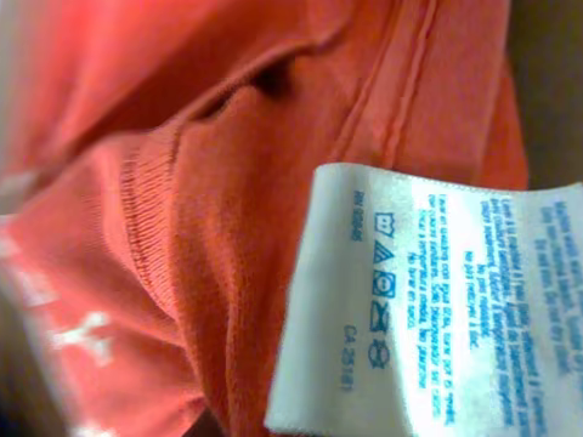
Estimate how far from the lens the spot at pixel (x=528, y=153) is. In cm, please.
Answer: 10.4
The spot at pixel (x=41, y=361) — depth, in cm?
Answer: 27.9
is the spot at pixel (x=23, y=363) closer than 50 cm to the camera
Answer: Yes
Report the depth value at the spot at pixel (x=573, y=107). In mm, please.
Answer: 97
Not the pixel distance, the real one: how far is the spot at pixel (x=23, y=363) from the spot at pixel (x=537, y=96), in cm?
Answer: 35.9
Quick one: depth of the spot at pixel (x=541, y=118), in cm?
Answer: 10.1
